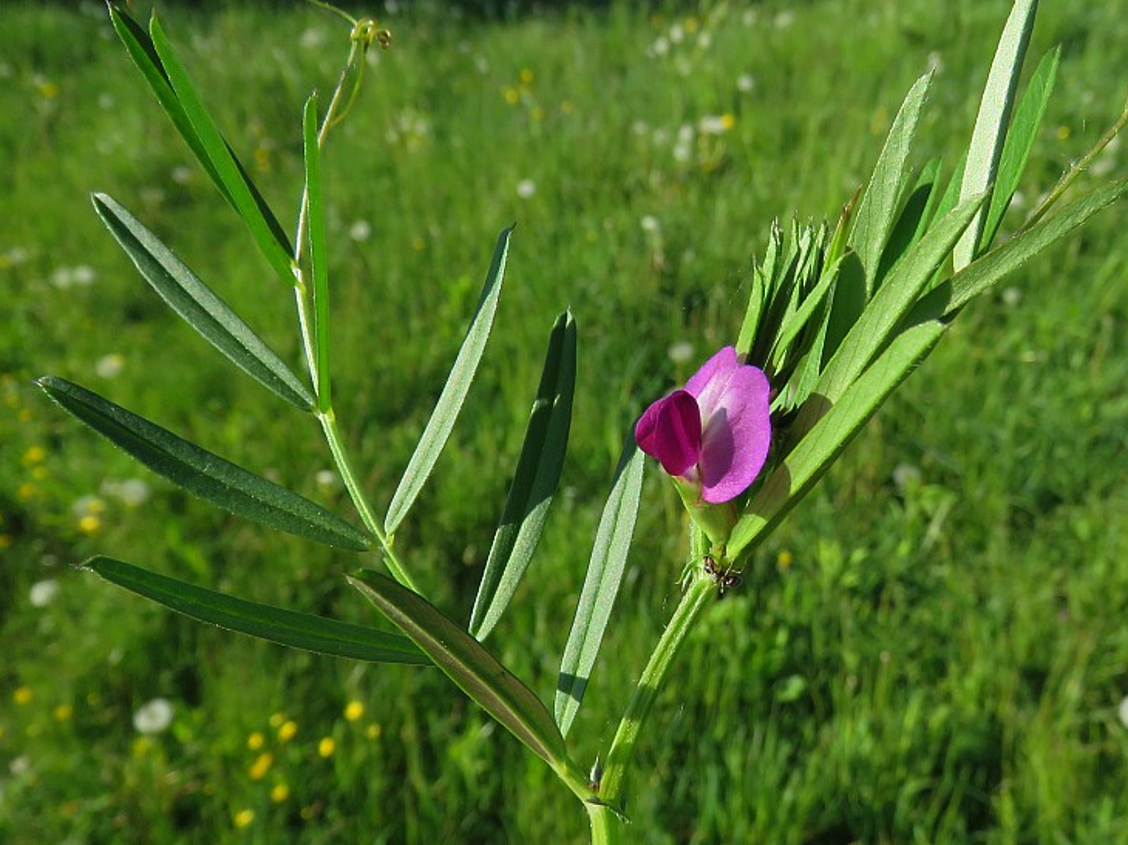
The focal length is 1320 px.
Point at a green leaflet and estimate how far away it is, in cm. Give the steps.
Position in the image: (261, 618)
Endpoints: (82, 566), (428, 665)
Apparent size = √((428 − 82)² + (665 − 566)²) = 360 px
Real size ≈ 3.5 cm
Distance from the camera = focal length × real size / apparent size = 1320 × 3.5 / 360 = 12.8 cm
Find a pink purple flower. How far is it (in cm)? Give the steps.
Position in the image: (713, 428)
Endpoints: (688, 481), (744, 363)
Apparent size = √((744 − 688)² + (481 − 363)²) = 131 px
Real size ≈ 1.1 cm
Distance from the camera = focal length × real size / apparent size = 1320 × 1.1 / 131 = 11.1 cm
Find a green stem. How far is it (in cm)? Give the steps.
Position in the image: (362, 499)
Endpoints: (319, 413), (411, 589)
Apparent size = √((411 − 319)² + (589 − 413)²) = 199 px
Real size ≈ 2.1 cm
Distance from the camera = focal length × real size / apparent size = 1320 × 2.1 / 199 = 13.9 cm
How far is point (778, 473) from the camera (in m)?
0.12
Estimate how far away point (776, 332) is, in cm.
12.8
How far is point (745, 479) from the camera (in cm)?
11.4
